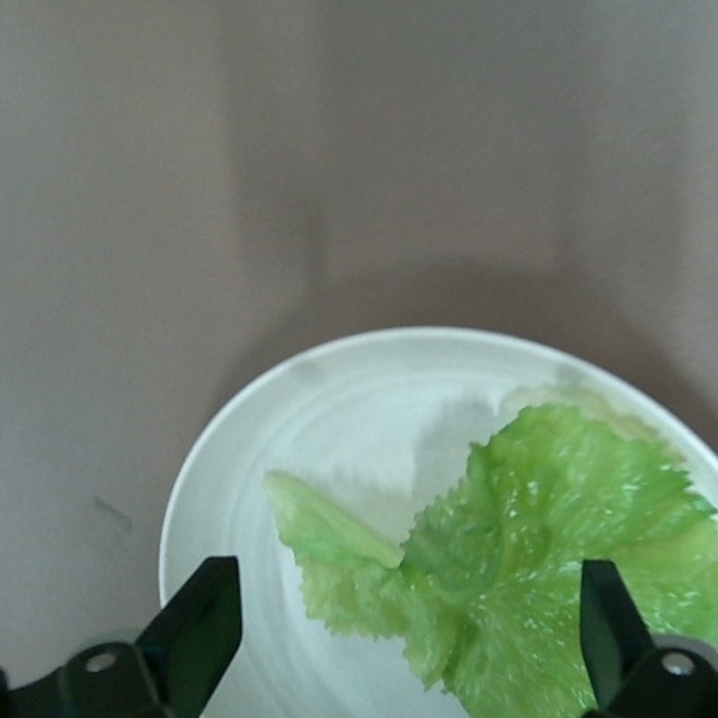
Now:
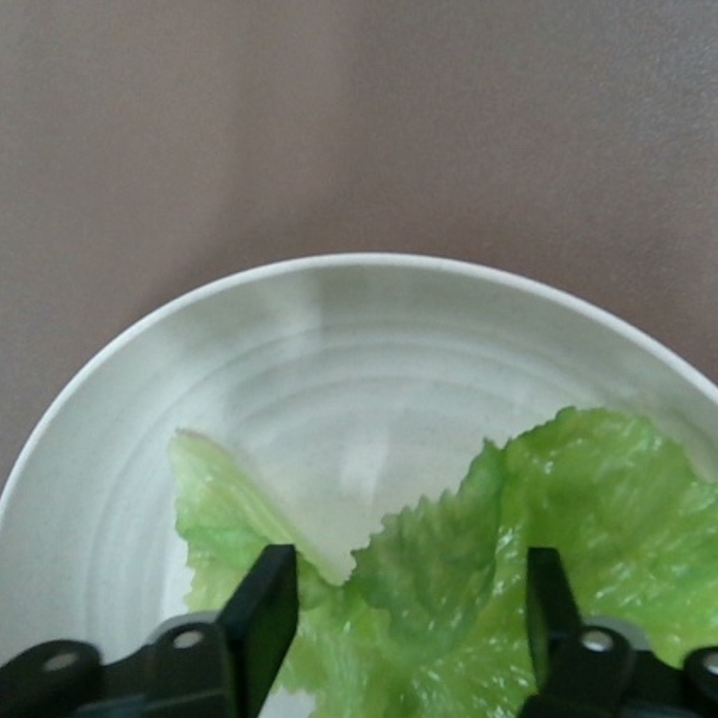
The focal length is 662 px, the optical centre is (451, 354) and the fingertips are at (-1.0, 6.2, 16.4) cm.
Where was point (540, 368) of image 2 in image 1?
[501, 379]
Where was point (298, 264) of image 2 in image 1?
[319, 351]
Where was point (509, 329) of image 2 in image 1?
[474, 357]
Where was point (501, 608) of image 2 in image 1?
[517, 552]
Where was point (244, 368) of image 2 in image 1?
[300, 421]
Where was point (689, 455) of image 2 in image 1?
[613, 423]
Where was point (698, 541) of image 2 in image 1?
[636, 482]
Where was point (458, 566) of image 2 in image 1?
[474, 533]
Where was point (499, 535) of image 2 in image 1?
[501, 502]
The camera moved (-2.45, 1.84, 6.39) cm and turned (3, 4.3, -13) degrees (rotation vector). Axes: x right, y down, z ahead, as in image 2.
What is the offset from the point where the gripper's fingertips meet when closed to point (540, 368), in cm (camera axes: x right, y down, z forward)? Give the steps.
Same point in image 1: (501, 379)
Lens distortion: small
With the camera's turn undone = (501, 379) rotated by (-3, -4.3, 13) degrees = (441, 418)
Shift in x = 441 - 540 = -99 px
Pixels from centre = 441 - 451 = -10 px
Depth = (focal length * move right - pixels from centre * move ahead) / shift = (662 * (-2.45) - (-10) * 6.39) / (-99) = (-1621.9 - (-63.9)) / (-99) = -1558 / (-99) = 15.7 cm
Right of the camera = (x - centre x) * depth / focal length = (540 - 451) * 15.7 / 662 = 2.1 cm
Down from the camera = (y - centre y) * depth / focal length = (368 - 354) * 15.7 / 662 = 0.3 cm
Offset = (right, down, depth) - fingertips = (2.1, 0.3, 15.7) - (-1.0, 6.2, 16.4) = (3.1, -5.9, -0.7) cm
Between the fingers? no
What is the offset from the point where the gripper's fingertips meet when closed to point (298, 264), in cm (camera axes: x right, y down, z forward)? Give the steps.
Same point in image 1: (319, 351)
Lens distortion: small
With the camera's turn undone = (319, 351) rotated by (-3, -4.3, 13) degrees = (267, 350)
Shift in y = 350 - 264 = 86 px
Pixels from centre = 350 - 354 = -4 px
Depth = (focal length * move down - pixels from centre * move ahead) / shift = (662 * 1.84 - (-4) * 6.39) / 86 = (1218.08 - (-25.56)) / 86 = 1243.64 / 86 = 14.5 cm
Right of the camera = (x - centre x) * depth / focal length = (298 - 451) * 14.5 / 662 = -3.4 cm
Down from the camera = (y - centre y) * depth / focal length = (264 - 354) * 14.5 / 662 = -2.0 cm
Offset = (right, down, depth) - fingertips = (-3.4, -2.0, 14.5) - (-1.0, 6.2, 16.4) = (-2.4, -8.2, -1.9) cm
Between the fingers? no
